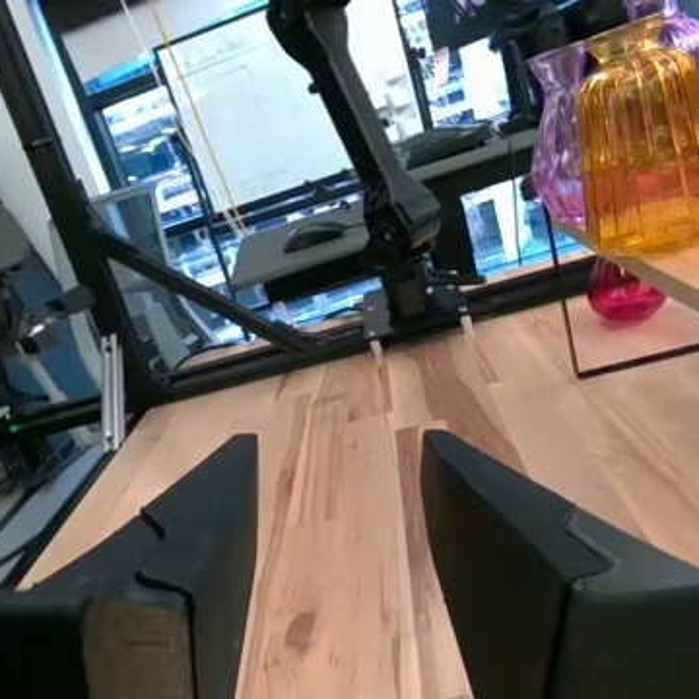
[request] In a 180-degree rotated copy of this photo, is the gripper to the right of the yellow vase @ 651,173?
[reply] yes
[request] Splitting the image down the middle, would the right piece hold less or more of the yellow vase @ 651,173 than the left piece?
[reply] more
